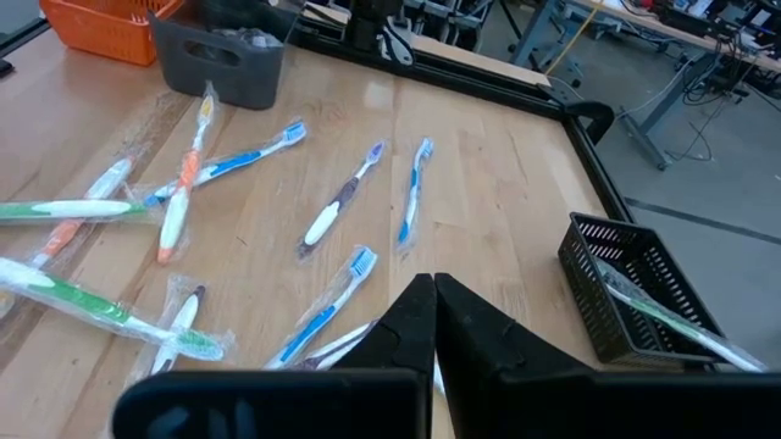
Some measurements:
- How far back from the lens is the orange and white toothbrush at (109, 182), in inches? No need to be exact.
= 13
